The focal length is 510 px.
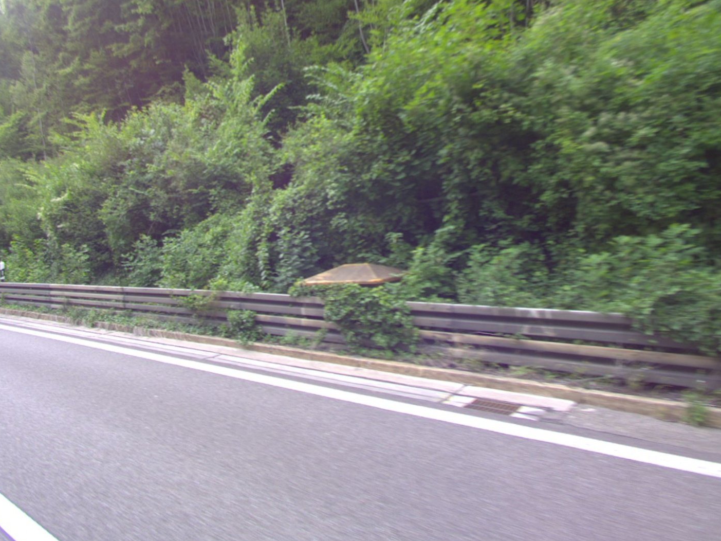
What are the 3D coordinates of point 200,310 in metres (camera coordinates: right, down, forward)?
(-2.97, 0.73, 9.29)

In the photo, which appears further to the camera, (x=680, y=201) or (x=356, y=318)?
(x=356, y=318)

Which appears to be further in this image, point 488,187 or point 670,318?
point 488,187

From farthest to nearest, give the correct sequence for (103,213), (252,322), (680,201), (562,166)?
1. (103,213)
2. (252,322)
3. (562,166)
4. (680,201)

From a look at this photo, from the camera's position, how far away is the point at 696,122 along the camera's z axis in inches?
245

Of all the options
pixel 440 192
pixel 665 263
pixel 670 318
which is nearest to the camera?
pixel 670 318

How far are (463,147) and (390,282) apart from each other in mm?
2189

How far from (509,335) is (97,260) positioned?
43.9 feet

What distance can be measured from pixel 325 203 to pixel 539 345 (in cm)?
481

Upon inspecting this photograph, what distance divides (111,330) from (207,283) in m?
2.31

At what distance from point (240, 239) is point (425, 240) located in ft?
11.5

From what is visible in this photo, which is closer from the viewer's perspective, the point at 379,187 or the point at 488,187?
the point at 488,187

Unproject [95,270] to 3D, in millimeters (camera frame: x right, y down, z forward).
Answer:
(-8513, 14, 15715)

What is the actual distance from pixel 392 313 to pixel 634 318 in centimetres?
275

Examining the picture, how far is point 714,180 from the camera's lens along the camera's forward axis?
6.35 meters

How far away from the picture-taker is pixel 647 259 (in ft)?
19.8

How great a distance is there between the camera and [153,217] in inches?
515

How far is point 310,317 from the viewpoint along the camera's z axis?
8046 millimetres

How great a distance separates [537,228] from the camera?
768 cm

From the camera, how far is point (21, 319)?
13.8 meters

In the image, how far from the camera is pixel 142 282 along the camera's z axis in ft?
41.5

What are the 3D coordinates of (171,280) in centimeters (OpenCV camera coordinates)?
(-426, 21, 1122)

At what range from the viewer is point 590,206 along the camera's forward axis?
684 centimetres
